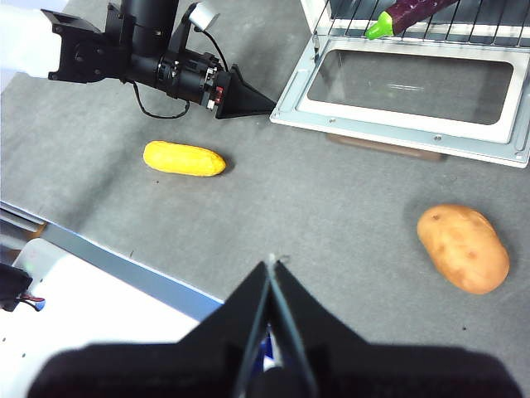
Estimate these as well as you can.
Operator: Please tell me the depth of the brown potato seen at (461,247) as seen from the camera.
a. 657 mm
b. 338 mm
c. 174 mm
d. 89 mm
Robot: b
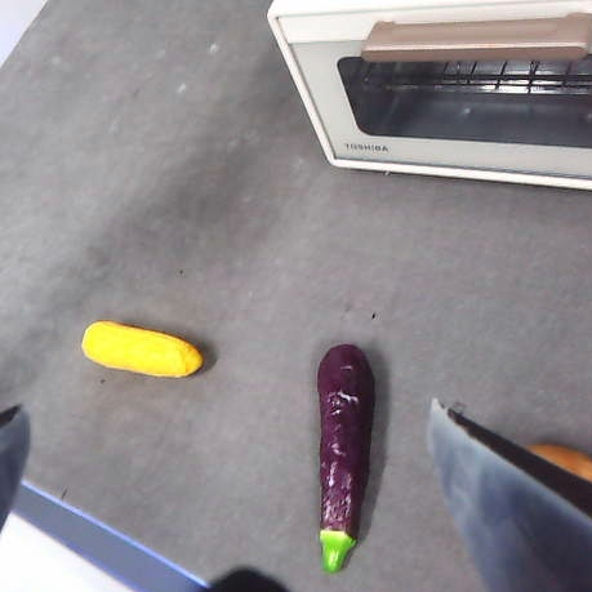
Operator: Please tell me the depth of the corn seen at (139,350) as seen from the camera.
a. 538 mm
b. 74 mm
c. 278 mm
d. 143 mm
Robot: a
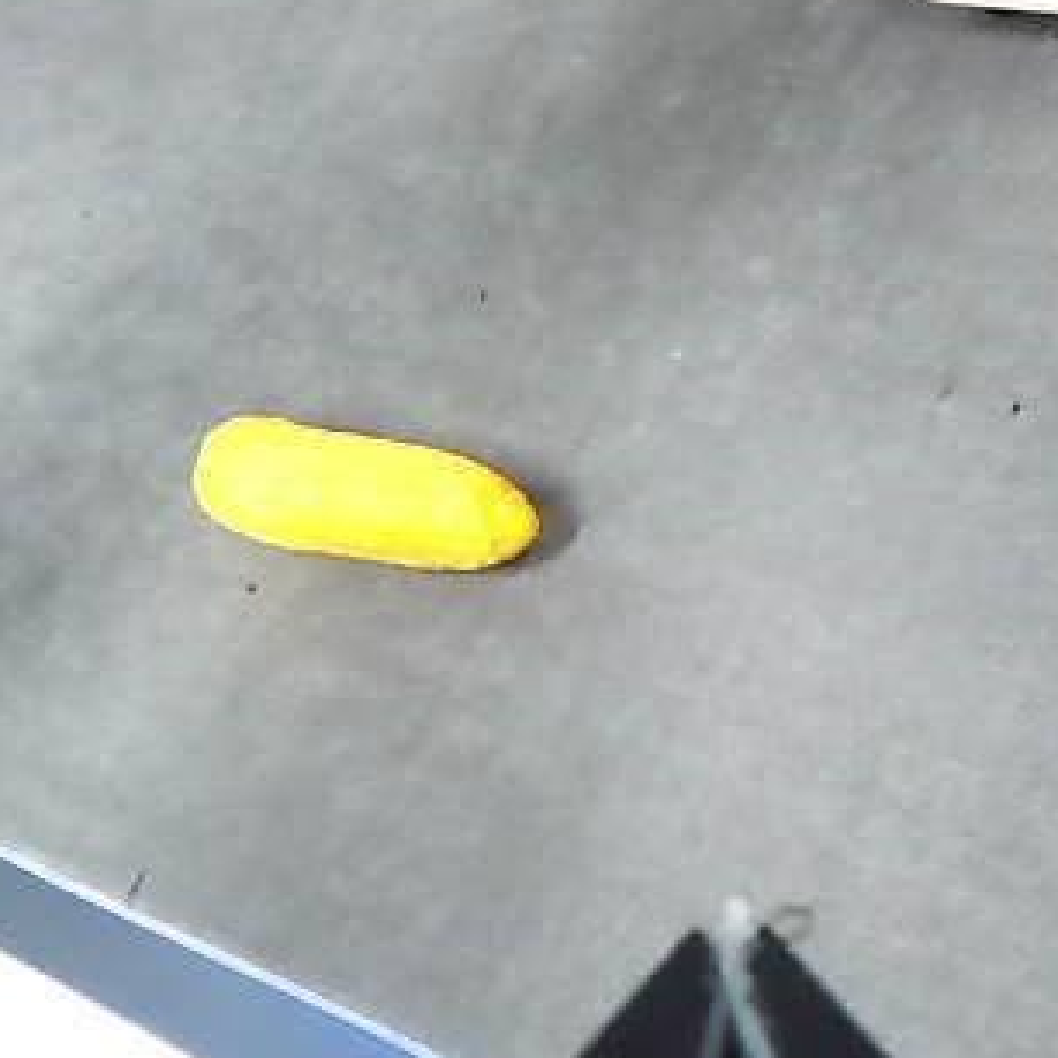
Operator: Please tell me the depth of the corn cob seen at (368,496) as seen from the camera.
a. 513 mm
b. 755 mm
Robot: a
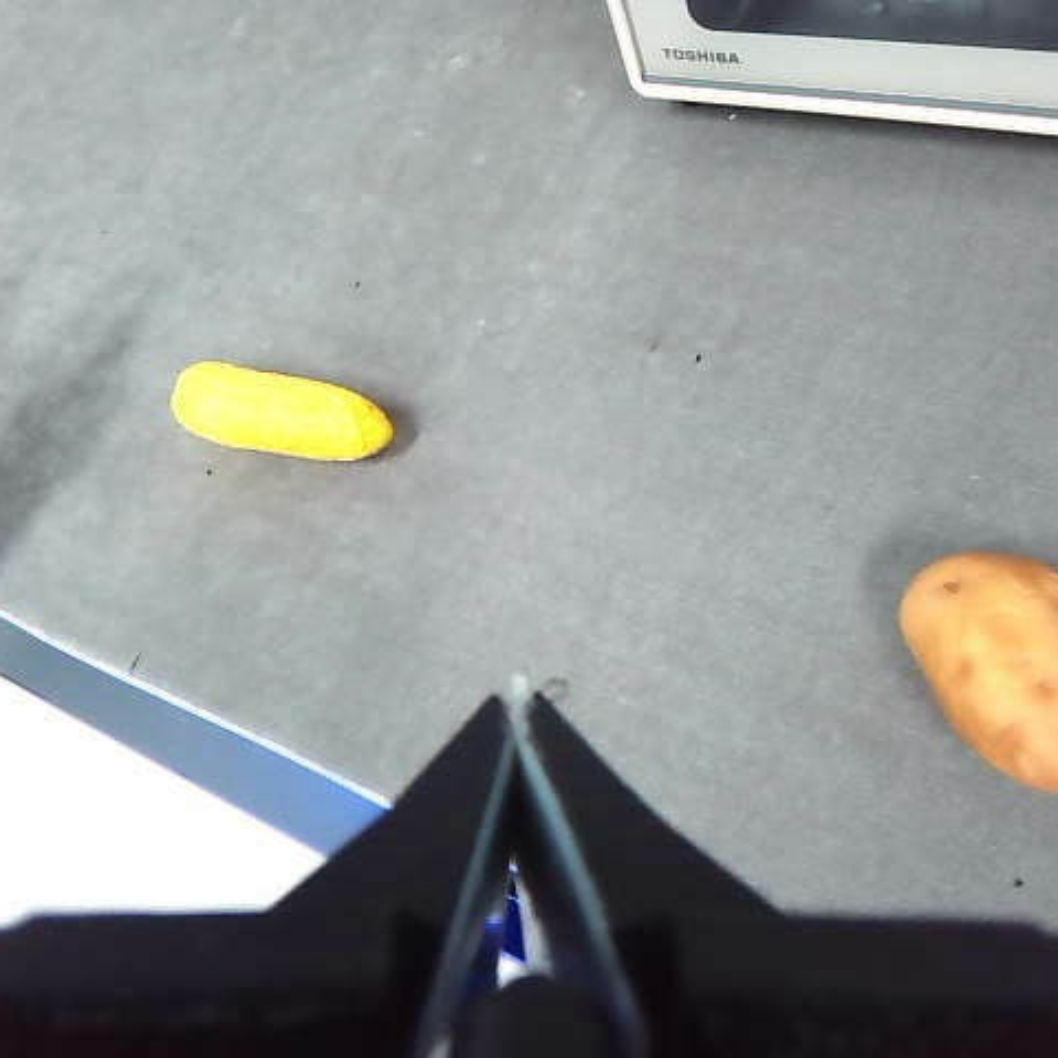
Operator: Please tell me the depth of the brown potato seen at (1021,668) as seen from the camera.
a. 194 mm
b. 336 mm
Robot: b
